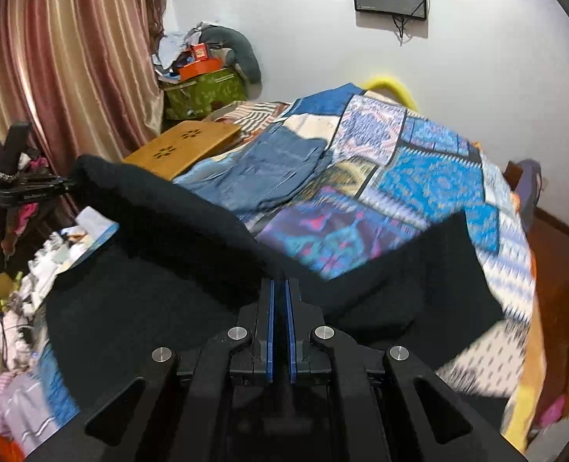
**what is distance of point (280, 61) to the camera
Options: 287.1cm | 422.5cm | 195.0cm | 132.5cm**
132.5cm

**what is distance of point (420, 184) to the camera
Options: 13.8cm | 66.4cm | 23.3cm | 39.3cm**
39.3cm

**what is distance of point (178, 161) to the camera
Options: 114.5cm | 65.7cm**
65.7cm

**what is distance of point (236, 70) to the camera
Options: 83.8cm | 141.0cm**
141.0cm

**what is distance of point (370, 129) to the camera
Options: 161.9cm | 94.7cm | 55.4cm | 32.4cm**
55.4cm

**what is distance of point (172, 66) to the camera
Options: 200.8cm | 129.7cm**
129.7cm

